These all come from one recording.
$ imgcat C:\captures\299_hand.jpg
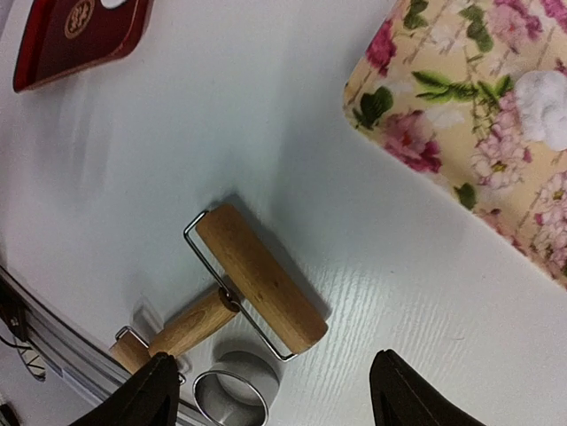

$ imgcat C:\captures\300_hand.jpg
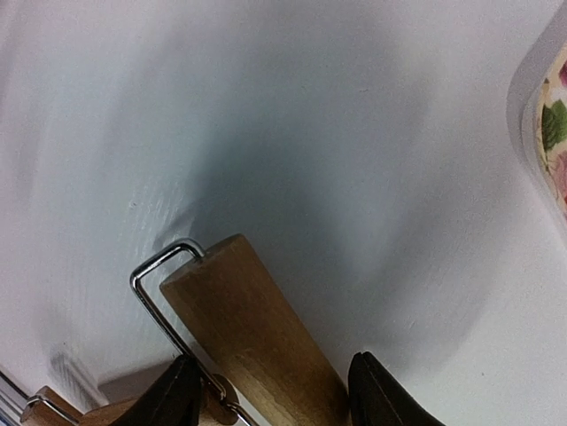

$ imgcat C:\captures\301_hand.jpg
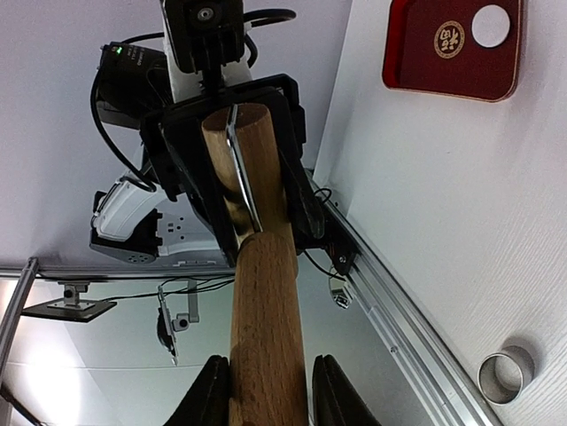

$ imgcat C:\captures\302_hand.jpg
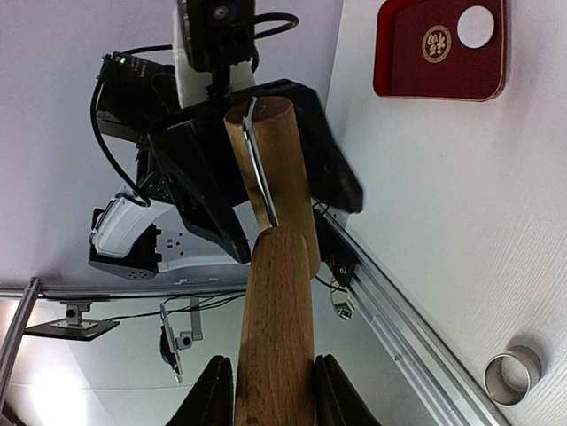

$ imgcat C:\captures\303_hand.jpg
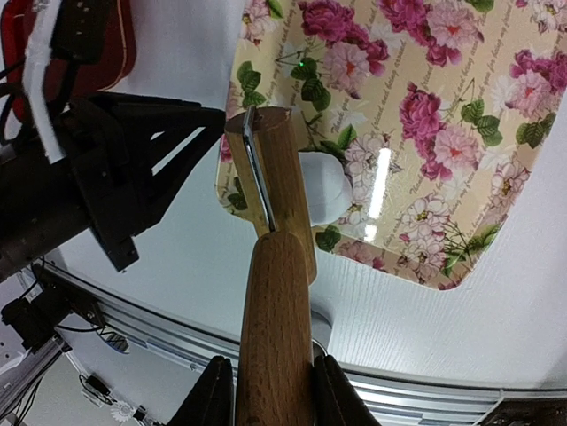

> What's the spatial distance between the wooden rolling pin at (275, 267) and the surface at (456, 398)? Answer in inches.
13.1
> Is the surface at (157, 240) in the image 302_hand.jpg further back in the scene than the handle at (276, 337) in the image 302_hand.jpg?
Yes
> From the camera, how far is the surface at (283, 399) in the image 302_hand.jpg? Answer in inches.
2.8
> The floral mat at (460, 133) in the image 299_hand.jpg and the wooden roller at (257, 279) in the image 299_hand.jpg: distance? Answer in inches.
6.0
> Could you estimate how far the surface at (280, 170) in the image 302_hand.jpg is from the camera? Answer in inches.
5.1
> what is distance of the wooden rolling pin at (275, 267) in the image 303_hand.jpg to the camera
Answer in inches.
4.6
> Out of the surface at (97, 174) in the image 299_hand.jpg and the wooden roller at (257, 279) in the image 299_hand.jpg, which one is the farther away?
surface at (97, 174) in the image 299_hand.jpg
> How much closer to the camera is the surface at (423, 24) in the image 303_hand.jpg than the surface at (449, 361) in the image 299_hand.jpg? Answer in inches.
1.0
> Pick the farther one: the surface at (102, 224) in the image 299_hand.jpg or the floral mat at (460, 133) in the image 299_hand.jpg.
surface at (102, 224) in the image 299_hand.jpg
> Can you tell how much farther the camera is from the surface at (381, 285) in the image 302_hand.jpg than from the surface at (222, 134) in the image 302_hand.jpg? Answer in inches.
11.6
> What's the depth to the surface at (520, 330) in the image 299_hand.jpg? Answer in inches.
6.2
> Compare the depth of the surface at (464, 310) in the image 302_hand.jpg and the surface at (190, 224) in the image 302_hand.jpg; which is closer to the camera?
surface at (190, 224) in the image 302_hand.jpg
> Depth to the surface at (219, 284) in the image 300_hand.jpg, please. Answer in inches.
3.1
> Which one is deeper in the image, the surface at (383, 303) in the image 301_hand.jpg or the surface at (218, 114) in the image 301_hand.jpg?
surface at (383, 303) in the image 301_hand.jpg
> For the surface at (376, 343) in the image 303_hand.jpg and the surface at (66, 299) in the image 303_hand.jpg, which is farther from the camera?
surface at (66, 299) in the image 303_hand.jpg
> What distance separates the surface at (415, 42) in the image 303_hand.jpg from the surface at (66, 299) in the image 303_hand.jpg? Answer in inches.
23.2
